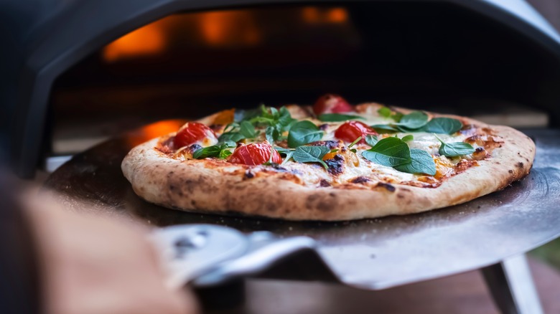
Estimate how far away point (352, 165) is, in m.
0.63
